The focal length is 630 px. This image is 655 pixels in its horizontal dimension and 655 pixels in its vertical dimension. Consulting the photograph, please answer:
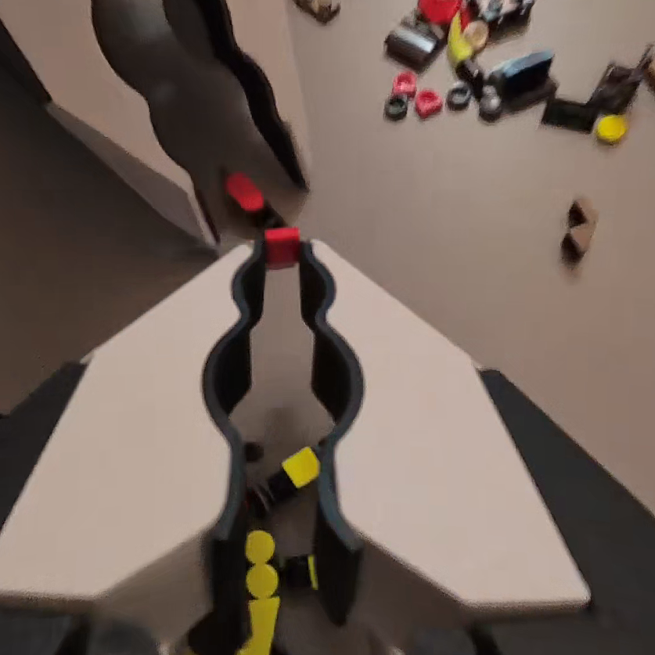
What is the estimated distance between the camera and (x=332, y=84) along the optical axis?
8.61 inches

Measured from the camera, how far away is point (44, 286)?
0.689ft

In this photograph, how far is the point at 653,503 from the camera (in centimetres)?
17.4

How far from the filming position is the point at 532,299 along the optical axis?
19.2cm

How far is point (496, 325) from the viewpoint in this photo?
0.626 ft

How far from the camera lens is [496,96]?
0.206 meters
